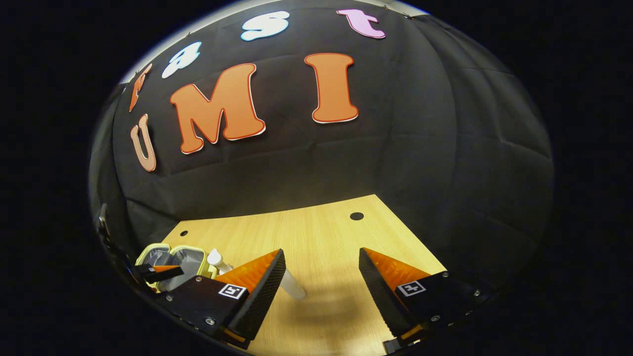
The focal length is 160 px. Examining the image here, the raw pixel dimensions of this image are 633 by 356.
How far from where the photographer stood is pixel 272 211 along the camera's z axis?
0.68 metres

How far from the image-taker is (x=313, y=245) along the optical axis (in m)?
0.47

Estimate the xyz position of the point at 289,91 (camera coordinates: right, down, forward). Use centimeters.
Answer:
(-9.0, -33.0, 42.9)

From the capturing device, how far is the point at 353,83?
0.44 meters

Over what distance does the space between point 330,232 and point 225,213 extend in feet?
1.61

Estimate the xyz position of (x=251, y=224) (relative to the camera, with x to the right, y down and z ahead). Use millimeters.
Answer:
(-278, 203, 611)

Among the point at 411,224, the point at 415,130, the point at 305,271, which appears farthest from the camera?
the point at 411,224

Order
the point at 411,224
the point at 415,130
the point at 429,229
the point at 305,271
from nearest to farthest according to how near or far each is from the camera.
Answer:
the point at 305,271 → the point at 415,130 → the point at 429,229 → the point at 411,224

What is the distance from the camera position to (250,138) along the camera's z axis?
0.49 meters

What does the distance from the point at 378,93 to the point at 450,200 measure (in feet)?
1.91

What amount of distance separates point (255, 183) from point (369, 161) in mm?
466

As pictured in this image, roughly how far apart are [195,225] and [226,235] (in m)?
0.27

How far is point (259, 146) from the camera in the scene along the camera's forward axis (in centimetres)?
51.2

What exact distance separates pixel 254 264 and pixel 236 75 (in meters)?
0.58

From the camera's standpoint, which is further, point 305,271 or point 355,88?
point 355,88

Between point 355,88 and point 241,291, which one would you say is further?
point 355,88

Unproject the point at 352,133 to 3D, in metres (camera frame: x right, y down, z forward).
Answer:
(0.129, -0.201, 0.542)

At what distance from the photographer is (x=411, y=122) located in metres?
0.54

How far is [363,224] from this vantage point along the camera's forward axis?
1.743ft

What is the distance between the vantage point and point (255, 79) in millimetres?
383

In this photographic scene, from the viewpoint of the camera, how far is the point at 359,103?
48.5cm

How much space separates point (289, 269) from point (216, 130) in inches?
21.89
